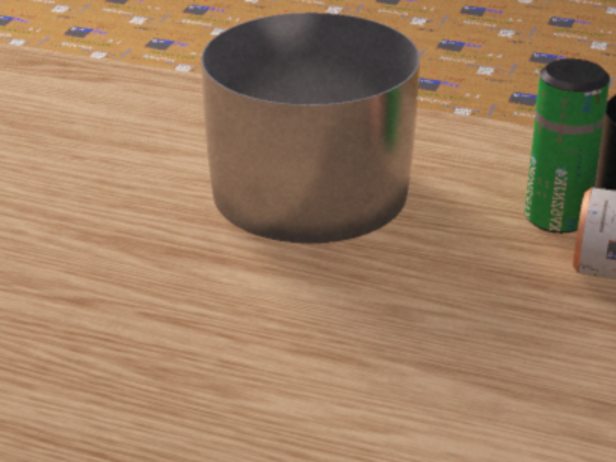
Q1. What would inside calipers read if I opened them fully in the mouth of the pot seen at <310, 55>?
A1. 17.3 cm

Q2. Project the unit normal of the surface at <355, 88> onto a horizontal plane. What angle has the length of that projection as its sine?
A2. 88°

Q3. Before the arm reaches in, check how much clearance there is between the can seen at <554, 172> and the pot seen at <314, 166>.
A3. 9.4 cm

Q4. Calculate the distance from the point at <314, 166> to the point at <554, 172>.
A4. 19.0 cm

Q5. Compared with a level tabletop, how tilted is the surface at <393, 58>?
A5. 90°

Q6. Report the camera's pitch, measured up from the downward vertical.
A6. 58°

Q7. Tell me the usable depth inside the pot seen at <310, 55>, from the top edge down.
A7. 12.2 cm

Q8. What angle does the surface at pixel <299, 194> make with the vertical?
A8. 3°

